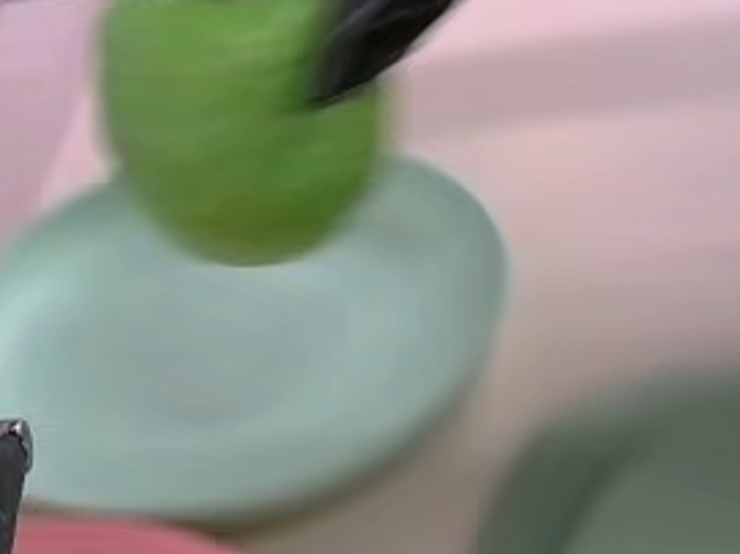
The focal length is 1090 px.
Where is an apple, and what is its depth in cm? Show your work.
Position in the image: (244, 170)
Endpoints: (102, 103), (383, 103)
Apparent span = 383 − 102 = 281 px
Physical span ≈ 6.0 cm
Depth = focal length × physical span / apparent span = 1090 × 6.0 / 281 = 23.3 cm
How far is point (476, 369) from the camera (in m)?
0.310
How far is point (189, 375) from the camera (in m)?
0.358
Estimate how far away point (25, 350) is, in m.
0.380
